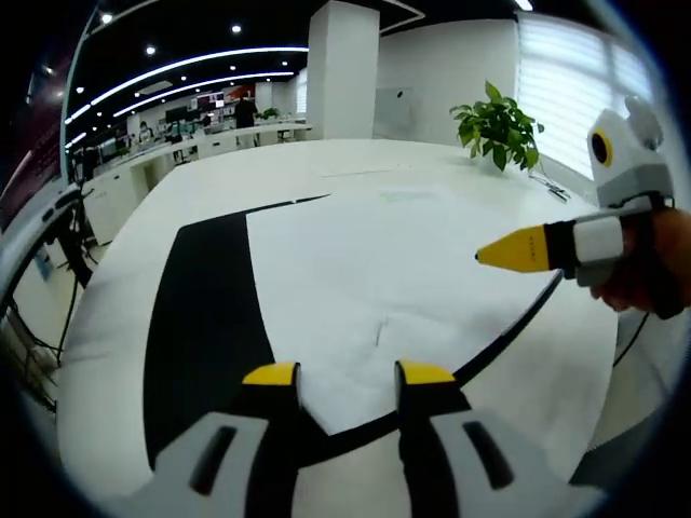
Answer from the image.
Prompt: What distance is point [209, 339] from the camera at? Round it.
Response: 0.14 meters

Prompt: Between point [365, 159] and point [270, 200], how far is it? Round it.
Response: 0.38 meters

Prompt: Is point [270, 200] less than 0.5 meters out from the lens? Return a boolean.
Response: True

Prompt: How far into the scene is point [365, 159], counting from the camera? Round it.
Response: 0.61 meters

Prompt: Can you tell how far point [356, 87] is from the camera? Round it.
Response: 2.26 meters

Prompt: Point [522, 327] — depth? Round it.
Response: 0.15 meters

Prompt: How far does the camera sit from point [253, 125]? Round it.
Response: 3.50 meters

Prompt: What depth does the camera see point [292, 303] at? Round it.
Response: 0.17 meters

